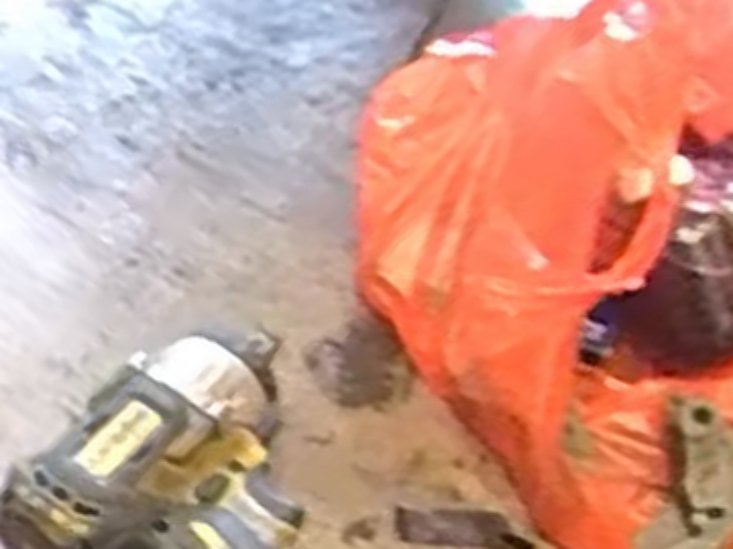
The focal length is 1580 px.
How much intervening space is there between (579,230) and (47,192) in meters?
0.26

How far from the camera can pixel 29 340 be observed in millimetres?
722

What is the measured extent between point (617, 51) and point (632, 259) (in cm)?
10.2

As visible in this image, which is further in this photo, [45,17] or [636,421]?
[45,17]

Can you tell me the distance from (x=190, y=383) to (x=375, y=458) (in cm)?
10.6

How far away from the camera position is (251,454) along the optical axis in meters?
0.65

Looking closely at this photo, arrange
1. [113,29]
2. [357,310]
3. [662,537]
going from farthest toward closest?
[113,29] > [357,310] > [662,537]

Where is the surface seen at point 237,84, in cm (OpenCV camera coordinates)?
(-6.9, -10.1, 85.2)

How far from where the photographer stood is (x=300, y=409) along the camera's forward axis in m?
0.72

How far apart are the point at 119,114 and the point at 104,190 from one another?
0.172ft

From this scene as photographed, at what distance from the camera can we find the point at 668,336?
2.509 ft

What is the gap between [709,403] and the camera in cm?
71.8

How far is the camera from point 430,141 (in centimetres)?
78.3

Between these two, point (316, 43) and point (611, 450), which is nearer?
point (611, 450)

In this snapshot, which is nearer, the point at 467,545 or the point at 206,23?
the point at 467,545

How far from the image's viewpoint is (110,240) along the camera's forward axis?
0.77 meters

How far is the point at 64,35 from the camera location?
2.813 ft

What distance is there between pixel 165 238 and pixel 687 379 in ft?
0.85

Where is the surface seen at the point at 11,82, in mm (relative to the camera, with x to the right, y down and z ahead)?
(-188, -102, 839)

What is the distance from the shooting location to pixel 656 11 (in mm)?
710

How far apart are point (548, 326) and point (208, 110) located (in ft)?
0.90

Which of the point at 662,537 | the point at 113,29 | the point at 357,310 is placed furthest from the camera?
the point at 113,29

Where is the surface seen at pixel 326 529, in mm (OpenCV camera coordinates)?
(-17, 111, 683)
